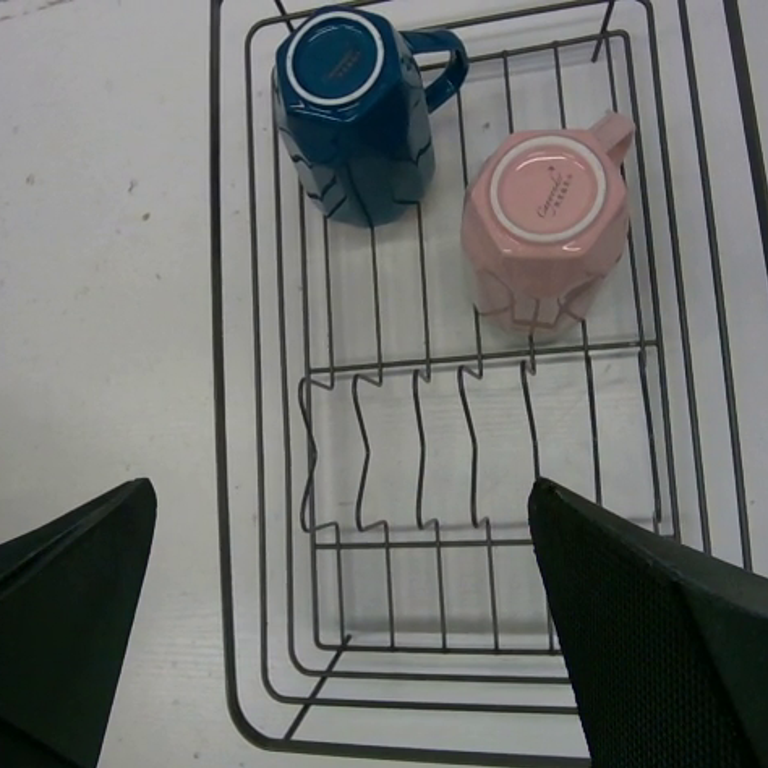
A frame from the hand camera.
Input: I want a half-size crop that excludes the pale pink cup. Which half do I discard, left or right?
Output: right
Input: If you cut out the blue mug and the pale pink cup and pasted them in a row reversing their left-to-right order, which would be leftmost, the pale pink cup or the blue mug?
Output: the pale pink cup
